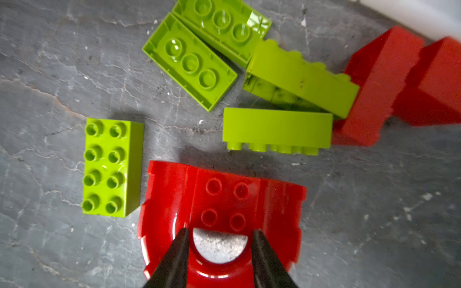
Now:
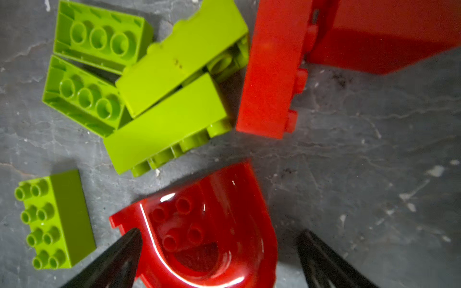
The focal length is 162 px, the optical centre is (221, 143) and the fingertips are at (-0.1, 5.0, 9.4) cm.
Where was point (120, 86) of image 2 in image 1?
[252, 62]
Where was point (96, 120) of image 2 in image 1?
[190, 86]
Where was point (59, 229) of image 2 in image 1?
[124, 176]
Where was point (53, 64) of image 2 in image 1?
[167, 21]
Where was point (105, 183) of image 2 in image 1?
[171, 145]
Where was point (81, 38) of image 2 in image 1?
[203, 11]
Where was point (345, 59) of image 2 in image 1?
[401, 108]
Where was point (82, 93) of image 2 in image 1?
[187, 58]
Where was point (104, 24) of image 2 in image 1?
[227, 9]
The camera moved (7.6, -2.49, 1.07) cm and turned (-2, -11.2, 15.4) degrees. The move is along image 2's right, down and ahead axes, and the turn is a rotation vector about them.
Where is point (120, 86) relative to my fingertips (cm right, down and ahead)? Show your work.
Match in image 1: (252, 62)
Lens distortion: small
Without the rotation = (252, 62) rotated by (2, 11.2, -15.4) degrees = (261, 41)
Parallax in x = 261 - 120 = 141 px
Pixels from centre = 261 - 221 = 40 px
Depth = (focal length · move right - pixels from centre · move ahead) / parallax = (162 · 7.6 - 40 · 1.07) / 141 = (1231.2 - 42.8) / 141 = 1188.4 / 141 = 8.4 cm
Right of the camera ≈ -5.3 cm
Down from the camera ≈ -2.8 cm
Offset = (right, down, depth) - fingertips = (-5.3, -2.8, 8.4) - (-0.1, 5.0, 9.4) = (-5.2, -7.8, -1.0) cm
Is that point where the fingertips would close? no
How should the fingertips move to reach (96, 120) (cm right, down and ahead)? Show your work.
Match in image 1: (190, 86)
Lens distortion: small
Without the rotation = (190, 86) rotated by (2, 11.2, -15.4) degrees = (207, 87)
Parallax in x = 207 - 96 = 111 px
Pixels from centre = 207 - 221 = -14 px
Depth = (focal length · move right - pixels from centre · move ahead) / parallax = (162 · 7.6 - (-14) · 1.07) / 111 = (1231.2 - (-14.98)) / 111 = 1246.18 / 111 = 11.2 cm
Right of the camera = (x - centre x) · depth / focal length = (96 - 221) · 11.2 / 162 = -8.6 cm
Down from the camera = (y - centre y) · depth / focal length = (120 - 143) · 11.2 / 162 = -1.6 cm
Offset = (right, down, depth) - fingertips = (-8.6, -1.6, 11.2) - (-0.1, 5.0, 9.4) = (-8.5, -6.6, 1.8) cm
Is that point where the fingertips would close? no
